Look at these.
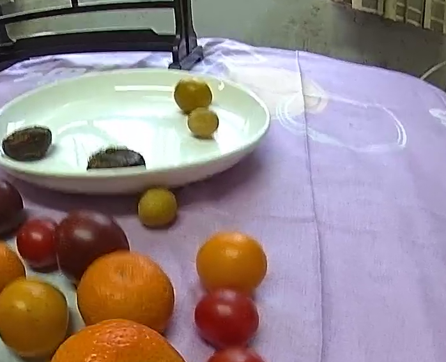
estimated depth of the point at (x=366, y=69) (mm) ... 614
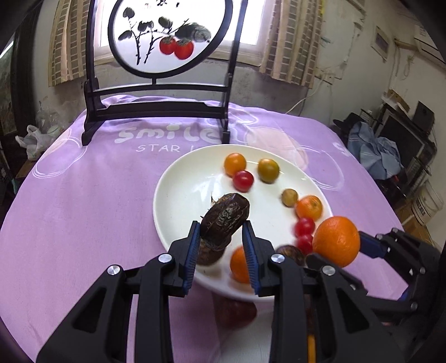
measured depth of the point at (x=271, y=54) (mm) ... 667
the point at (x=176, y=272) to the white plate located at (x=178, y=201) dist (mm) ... 161
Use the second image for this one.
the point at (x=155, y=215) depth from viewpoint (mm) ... 177
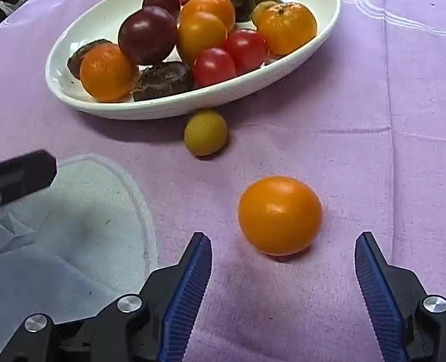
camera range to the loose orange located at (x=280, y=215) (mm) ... 132
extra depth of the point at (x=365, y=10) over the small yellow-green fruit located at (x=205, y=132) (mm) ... 74
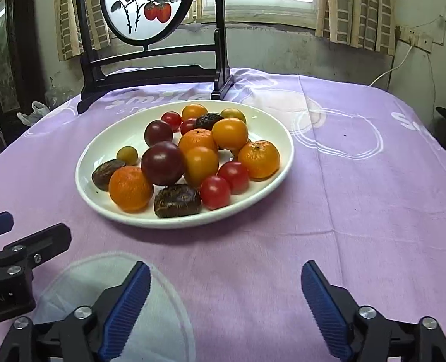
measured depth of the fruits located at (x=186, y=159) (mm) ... 227
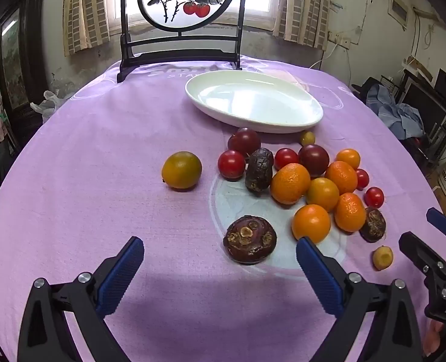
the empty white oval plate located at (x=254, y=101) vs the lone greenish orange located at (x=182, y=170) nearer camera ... lone greenish orange
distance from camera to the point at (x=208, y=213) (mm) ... 177
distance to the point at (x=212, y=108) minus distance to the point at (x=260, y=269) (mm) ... 93
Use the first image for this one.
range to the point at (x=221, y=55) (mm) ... 623
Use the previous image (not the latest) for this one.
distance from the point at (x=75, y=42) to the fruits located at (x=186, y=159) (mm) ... 1106
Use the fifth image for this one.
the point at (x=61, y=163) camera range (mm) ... 201
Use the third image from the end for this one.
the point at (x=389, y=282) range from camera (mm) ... 83
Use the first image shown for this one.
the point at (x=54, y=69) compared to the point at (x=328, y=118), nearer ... point at (x=328, y=118)
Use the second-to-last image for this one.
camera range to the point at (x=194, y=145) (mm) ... 252
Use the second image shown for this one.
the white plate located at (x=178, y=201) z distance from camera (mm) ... 227
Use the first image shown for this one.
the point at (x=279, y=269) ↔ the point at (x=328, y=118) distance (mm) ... 250
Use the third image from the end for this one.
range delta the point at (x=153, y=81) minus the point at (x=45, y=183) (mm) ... 52
